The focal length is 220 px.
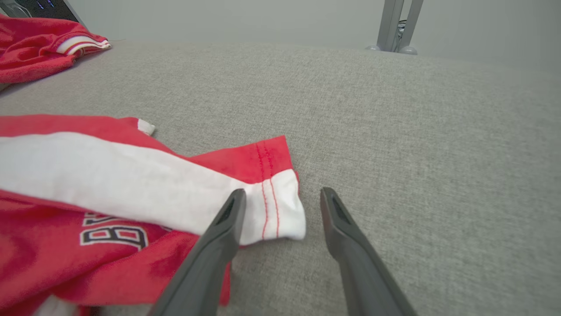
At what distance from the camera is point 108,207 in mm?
96

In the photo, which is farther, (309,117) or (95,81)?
(95,81)

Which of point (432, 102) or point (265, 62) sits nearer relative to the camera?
point (432, 102)

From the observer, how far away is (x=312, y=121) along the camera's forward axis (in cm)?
15.3

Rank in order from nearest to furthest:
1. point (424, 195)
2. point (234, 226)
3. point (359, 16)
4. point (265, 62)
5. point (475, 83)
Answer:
1. point (234, 226)
2. point (424, 195)
3. point (475, 83)
4. point (265, 62)
5. point (359, 16)

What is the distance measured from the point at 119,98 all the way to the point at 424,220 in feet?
0.858

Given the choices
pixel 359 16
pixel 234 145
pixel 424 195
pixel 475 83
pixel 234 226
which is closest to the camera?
pixel 234 226

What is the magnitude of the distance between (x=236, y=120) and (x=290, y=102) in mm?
45

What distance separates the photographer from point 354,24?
1.470 feet

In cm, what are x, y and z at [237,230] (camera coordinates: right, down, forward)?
(-1.7, 2.2, 8.8)

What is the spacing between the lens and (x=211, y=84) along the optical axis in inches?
7.87

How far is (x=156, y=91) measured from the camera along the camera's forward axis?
204mm

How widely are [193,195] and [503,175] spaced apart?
0.540 feet

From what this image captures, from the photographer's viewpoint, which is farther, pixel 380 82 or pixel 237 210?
pixel 380 82

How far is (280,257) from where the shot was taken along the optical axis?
0.100 meters

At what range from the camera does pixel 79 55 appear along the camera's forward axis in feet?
0.970

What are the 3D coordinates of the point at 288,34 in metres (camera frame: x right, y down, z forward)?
(0.022, -0.335, 0.513)

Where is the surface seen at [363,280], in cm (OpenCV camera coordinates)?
(2.5, 3.1, 6.3)

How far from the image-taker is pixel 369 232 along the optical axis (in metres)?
0.102

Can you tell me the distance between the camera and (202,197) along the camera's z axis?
4.33 inches

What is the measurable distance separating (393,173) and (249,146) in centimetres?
8.6

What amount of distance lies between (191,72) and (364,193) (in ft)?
0.680

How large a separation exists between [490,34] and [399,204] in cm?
50.2
